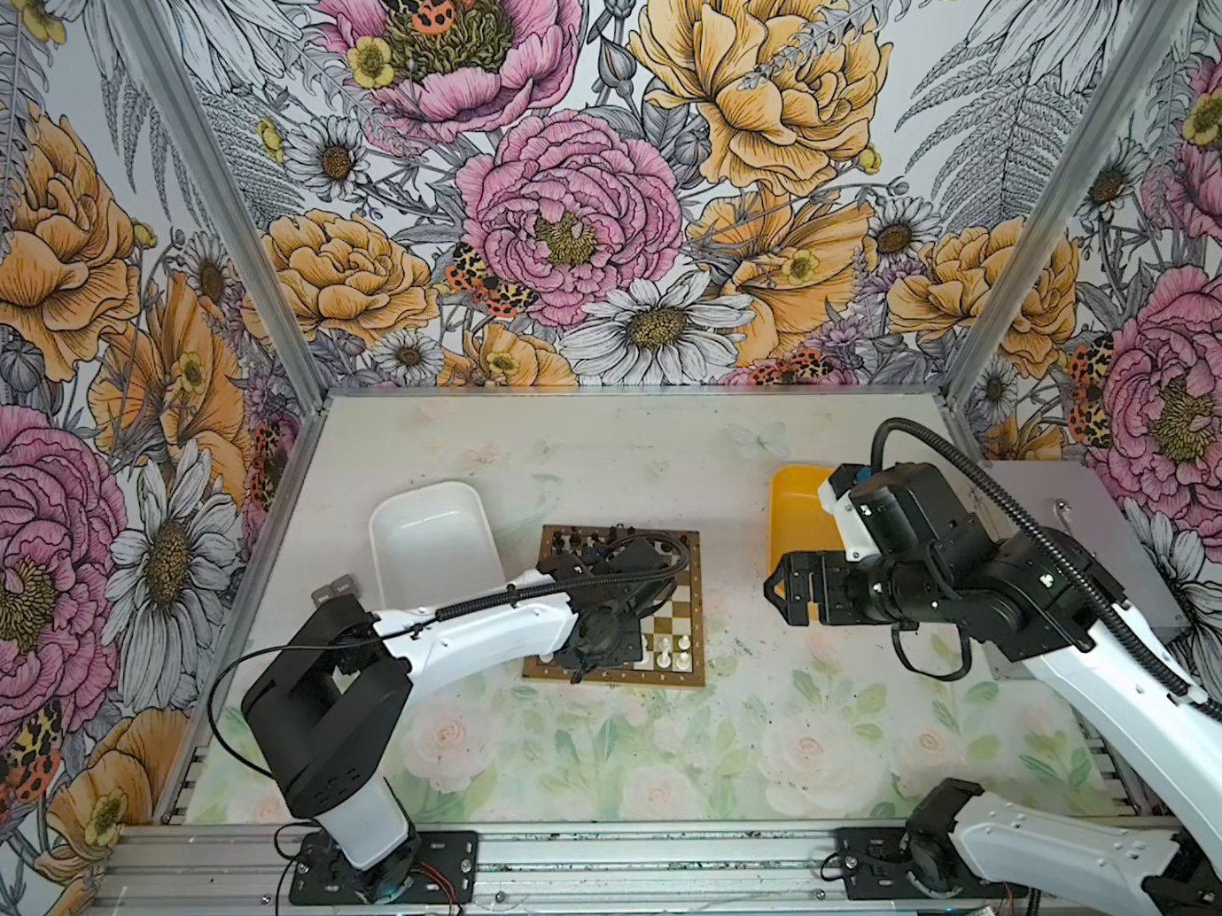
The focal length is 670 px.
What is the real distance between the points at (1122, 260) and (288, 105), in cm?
112.8
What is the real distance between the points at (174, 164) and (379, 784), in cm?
82.7
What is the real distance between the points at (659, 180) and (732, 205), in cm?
12.0
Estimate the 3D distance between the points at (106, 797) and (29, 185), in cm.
65.6
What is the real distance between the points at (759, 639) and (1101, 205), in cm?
76.3
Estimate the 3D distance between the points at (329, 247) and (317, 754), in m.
0.844
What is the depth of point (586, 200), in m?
1.005
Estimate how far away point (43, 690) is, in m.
0.671
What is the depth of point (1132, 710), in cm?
41.4
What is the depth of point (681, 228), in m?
1.043
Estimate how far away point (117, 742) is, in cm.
77.5
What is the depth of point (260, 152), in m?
0.947
